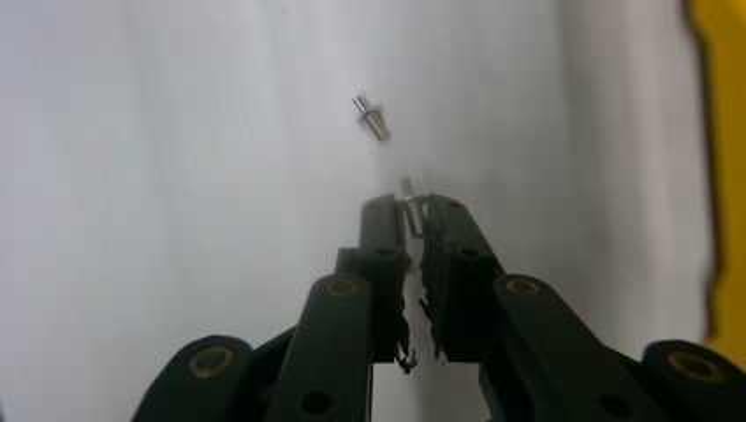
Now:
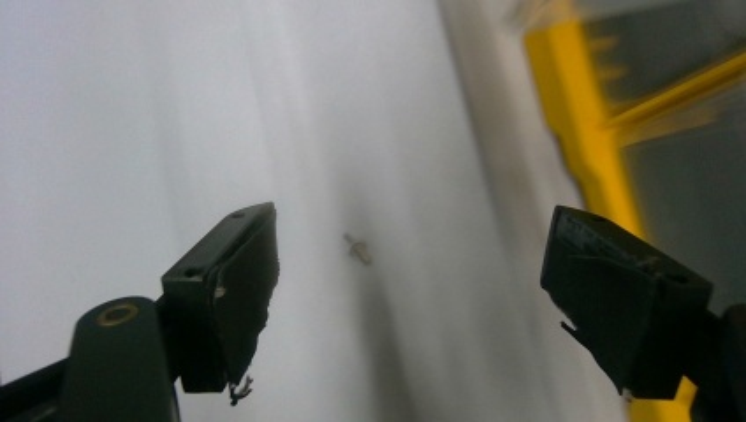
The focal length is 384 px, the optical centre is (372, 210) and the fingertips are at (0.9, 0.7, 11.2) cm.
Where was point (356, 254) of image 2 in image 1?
[370, 125]
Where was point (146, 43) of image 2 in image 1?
out of view
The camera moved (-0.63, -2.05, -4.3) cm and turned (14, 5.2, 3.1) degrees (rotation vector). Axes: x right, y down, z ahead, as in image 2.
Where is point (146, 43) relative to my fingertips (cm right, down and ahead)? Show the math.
Same point in image 1: out of view, so can't triangulate
Depth ≈ 18.6 cm
Right of the camera = (x - centre x) · depth / focal length = (146 - 372) · 18.6 / 384 = -10.9 cm
Down from the camera = (y - centre y) · depth / focal length = (43 - 210) · 18.6 / 384 = -8.1 cm
From the fingertips = (right, down, depth) - fingertips = (-10.9, -8.1, 18.6) - (0.9, 0.7, 11.2) = (-11.8, -8.8, 7.4) cm
Between the fingers? no
